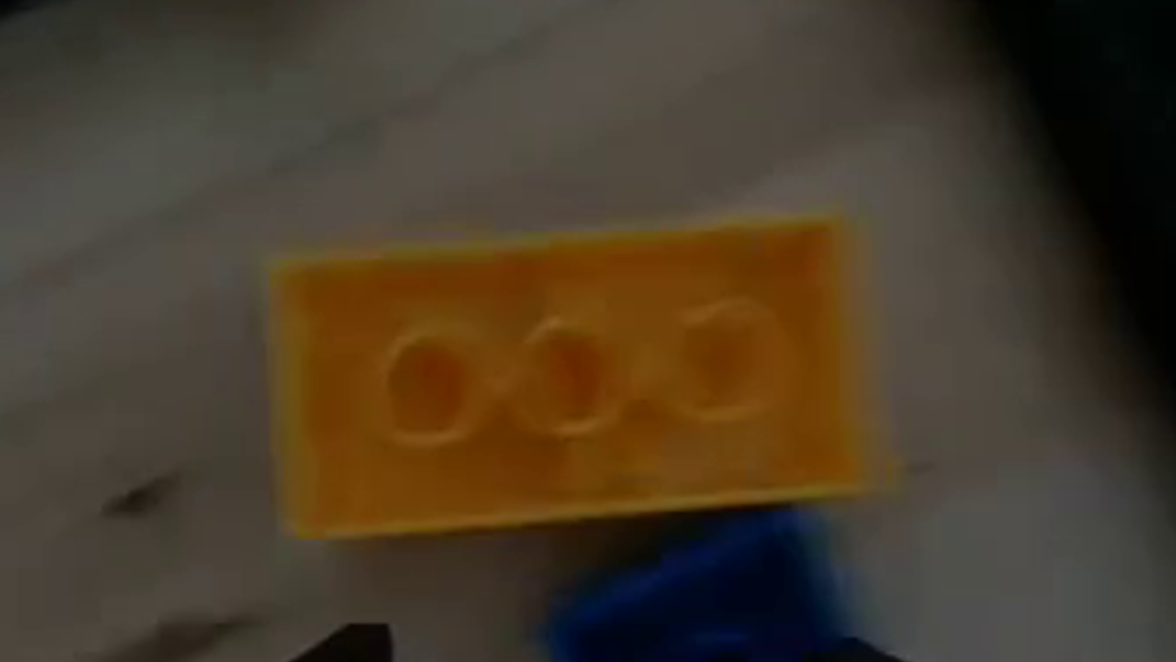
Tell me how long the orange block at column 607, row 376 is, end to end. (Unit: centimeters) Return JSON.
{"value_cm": 6}
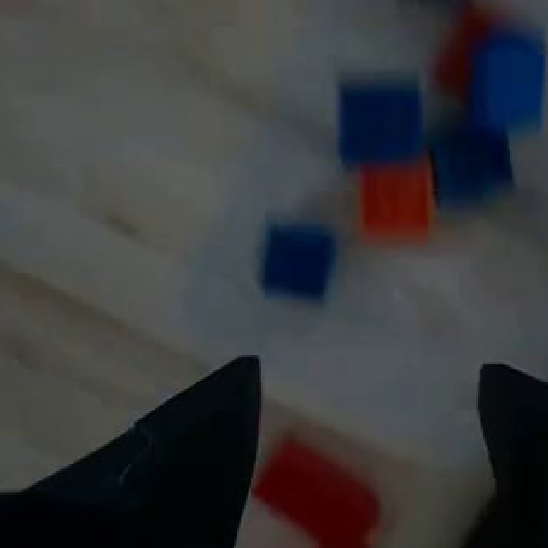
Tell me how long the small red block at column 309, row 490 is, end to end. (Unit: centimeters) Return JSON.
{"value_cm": 6}
